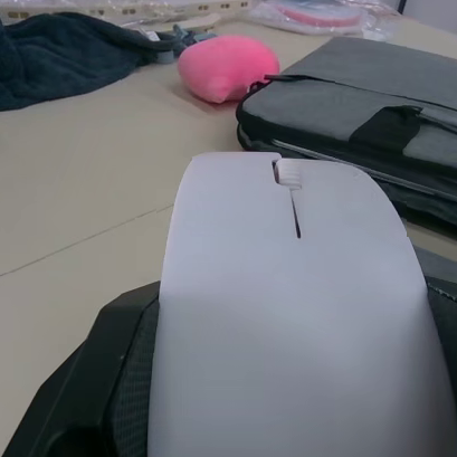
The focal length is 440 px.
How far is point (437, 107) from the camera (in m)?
0.367
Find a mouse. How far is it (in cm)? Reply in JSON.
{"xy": [302, 402], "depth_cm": 6.9}
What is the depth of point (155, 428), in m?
0.068
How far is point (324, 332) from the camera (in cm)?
7.5
